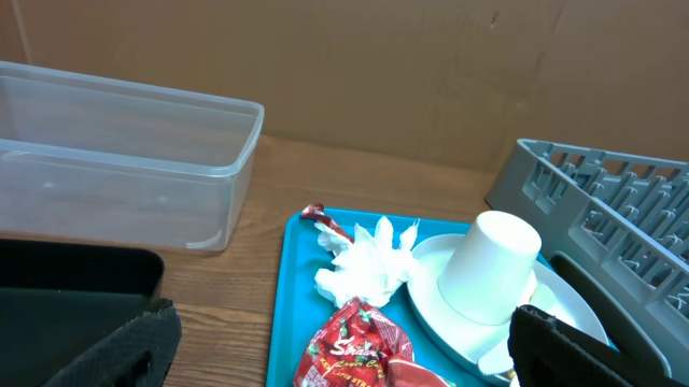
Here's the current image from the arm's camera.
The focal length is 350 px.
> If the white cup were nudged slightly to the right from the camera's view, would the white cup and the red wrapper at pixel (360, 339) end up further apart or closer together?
Further apart
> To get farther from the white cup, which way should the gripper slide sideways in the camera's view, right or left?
Left
